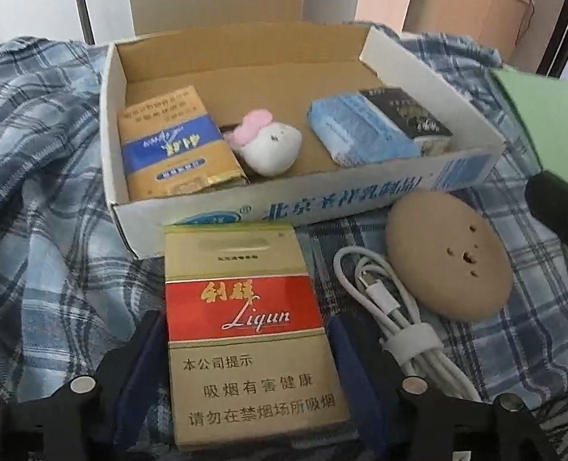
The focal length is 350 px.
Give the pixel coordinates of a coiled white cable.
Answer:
(395,315)

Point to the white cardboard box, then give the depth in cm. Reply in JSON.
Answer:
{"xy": [446, 178], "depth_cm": 19.1}

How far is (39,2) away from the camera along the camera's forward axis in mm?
913

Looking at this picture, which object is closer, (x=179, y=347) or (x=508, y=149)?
(x=179, y=347)

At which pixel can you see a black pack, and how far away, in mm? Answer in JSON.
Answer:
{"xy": [407, 113], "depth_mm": 223}

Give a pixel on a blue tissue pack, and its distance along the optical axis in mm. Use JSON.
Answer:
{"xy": [362, 127], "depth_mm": 197}

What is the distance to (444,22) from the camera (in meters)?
1.162

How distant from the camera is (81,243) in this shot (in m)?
0.154

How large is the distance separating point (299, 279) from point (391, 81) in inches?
9.32

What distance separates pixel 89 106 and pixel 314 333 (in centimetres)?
22.6

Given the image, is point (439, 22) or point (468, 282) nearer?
point (468, 282)

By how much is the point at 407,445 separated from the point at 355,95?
0.676ft

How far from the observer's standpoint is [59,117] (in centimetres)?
20.0

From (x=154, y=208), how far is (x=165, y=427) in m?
0.085

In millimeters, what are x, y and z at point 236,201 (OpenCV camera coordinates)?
(-19, -12, 140)

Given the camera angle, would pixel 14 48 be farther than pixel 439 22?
No

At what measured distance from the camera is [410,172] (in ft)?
0.559

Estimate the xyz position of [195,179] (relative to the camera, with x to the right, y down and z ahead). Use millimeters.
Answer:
(-41, -24, 157)

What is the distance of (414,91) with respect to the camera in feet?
0.862

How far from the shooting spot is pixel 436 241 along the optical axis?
0.536 ft

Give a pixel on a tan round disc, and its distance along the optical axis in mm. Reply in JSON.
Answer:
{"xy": [446, 259], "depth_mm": 157}

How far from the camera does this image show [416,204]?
0.177 m

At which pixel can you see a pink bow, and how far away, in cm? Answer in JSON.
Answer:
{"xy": [254, 127], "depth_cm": 18.3}
